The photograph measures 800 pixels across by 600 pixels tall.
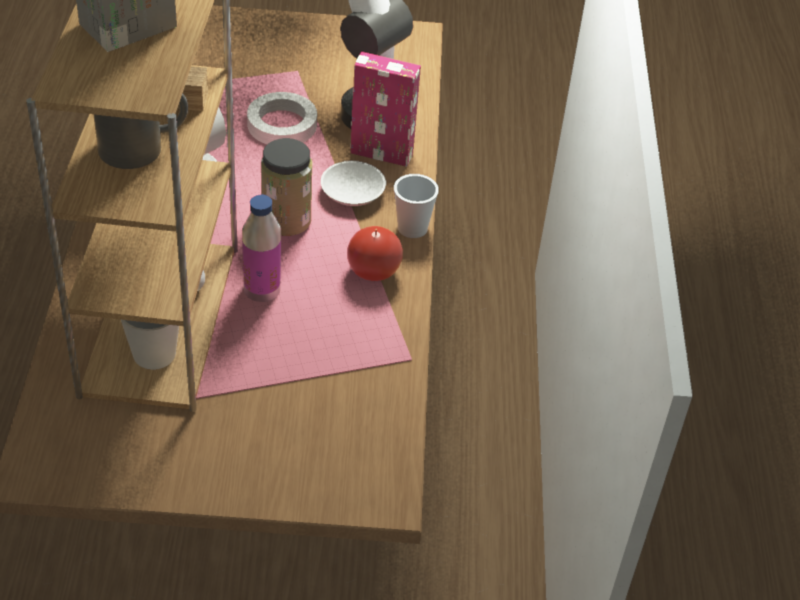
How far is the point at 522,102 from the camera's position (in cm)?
331.9

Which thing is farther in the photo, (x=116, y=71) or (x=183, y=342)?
(x=183, y=342)

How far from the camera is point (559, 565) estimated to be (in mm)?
2205

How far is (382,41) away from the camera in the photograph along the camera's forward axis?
2.077m

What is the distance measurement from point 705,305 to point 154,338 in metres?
1.466

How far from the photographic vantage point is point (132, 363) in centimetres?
181.7

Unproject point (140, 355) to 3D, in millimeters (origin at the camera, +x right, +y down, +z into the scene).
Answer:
(-343, 73, 1790)

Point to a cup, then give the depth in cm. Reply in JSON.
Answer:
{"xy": [414, 204], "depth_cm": 198.1}

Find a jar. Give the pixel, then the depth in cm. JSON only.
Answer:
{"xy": [288, 183], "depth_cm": 194.3}

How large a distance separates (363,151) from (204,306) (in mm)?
419

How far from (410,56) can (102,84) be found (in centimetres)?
98.4

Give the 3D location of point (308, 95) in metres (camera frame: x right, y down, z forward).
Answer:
(-0.153, -0.343, 2.273)

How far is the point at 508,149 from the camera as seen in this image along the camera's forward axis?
3.187 m

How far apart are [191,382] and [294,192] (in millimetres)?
362

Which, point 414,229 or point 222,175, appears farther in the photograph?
point 414,229

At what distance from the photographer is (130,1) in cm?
148.4

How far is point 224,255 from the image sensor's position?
1973 millimetres

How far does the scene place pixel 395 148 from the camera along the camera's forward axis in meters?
2.138

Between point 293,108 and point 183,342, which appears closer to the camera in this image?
point 183,342
